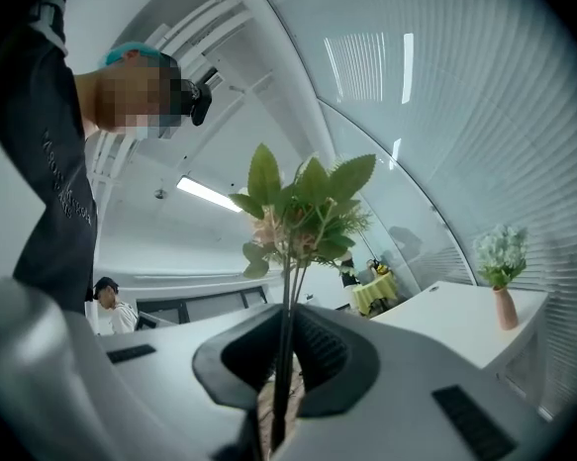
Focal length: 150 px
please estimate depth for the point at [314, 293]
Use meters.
4.558m
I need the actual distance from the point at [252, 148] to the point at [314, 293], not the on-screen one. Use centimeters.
432.3cm
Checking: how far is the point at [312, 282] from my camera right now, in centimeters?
467.6cm
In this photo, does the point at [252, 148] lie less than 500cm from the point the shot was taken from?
yes
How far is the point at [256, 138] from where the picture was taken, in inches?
83.9in
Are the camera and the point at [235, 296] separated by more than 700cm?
no
